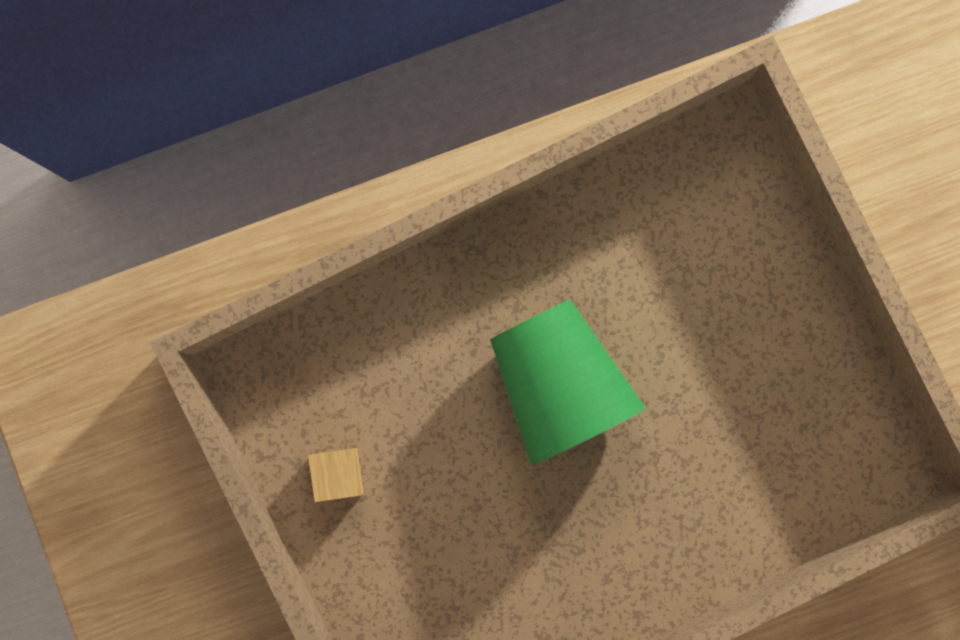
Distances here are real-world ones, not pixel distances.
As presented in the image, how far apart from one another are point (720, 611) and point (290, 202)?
3.112ft

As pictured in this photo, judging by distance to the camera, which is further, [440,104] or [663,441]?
[440,104]

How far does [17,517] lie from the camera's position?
224.1 cm

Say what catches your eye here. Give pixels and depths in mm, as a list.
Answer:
- cup [561, 382]: 1370 mm

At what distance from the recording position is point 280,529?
143.7 centimetres

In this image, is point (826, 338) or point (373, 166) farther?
point (373, 166)

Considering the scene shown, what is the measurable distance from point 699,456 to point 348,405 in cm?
21.4

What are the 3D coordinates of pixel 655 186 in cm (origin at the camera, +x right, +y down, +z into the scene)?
(10.6, -8.1, 144.5)

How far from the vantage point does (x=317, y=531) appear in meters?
1.437

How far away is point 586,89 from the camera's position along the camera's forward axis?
7.405 feet

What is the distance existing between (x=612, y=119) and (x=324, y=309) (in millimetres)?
213

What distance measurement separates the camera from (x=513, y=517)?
1.437 m

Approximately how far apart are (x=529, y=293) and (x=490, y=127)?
83.0cm

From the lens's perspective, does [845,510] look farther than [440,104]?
No

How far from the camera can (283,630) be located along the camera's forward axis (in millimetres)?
1437

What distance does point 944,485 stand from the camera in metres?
1.438

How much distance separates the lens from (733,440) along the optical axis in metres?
1.439

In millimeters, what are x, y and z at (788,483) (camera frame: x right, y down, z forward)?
(186, 99, 1438)
